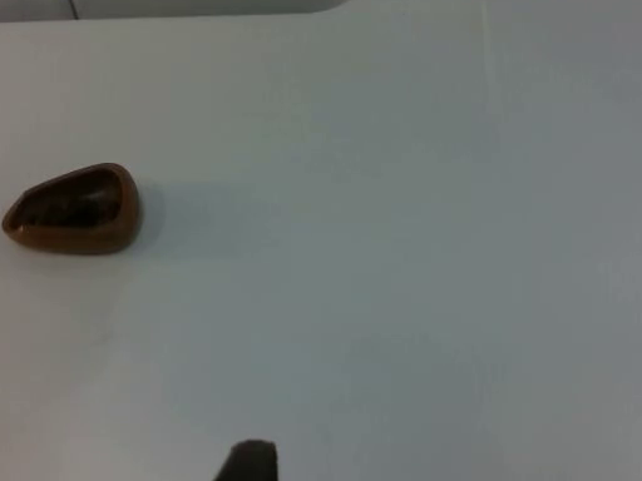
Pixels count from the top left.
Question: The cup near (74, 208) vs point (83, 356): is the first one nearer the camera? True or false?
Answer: False

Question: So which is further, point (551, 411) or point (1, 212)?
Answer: Point (1, 212)

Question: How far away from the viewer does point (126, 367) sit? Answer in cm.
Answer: 47.0 centimetres

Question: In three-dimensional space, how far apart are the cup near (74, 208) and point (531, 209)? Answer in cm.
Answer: 32.6 centimetres

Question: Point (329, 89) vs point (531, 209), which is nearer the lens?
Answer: Point (531, 209)

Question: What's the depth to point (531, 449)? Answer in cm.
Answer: 41.4 centimetres

